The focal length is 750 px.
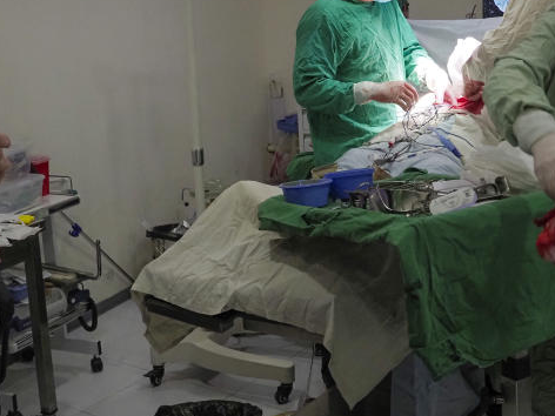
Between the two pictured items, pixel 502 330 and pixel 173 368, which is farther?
pixel 173 368

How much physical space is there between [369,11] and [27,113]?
162 cm

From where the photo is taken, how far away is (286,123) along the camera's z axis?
5.05 meters

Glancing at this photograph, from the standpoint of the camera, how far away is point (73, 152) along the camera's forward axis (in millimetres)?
3672

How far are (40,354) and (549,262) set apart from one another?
1811 millimetres

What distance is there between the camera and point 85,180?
3768 mm

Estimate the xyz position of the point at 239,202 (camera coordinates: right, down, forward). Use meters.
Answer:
(-0.11, -0.02, 2.20)

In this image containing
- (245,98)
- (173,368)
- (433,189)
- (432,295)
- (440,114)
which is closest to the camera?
(432,295)

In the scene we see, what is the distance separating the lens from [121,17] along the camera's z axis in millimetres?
3903

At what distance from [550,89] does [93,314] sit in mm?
2169

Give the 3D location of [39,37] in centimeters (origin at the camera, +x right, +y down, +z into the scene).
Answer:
(-111, -80, 340)

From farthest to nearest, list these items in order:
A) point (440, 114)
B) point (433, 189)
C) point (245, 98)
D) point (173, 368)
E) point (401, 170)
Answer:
point (245, 98) > point (173, 368) > point (440, 114) > point (401, 170) > point (433, 189)

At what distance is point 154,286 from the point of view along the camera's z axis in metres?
2.04

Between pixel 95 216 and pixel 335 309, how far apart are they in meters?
2.39

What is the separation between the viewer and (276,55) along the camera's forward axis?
528cm

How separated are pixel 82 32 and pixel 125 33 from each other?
1.08 ft

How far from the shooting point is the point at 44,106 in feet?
11.4

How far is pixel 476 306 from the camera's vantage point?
160 cm

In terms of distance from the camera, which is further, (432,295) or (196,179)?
(196,179)

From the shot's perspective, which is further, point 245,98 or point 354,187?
point 245,98

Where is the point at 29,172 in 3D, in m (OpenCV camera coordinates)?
(-1.06, -0.15, 3.15)

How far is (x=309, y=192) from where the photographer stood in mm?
1780

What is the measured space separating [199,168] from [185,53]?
1505 mm
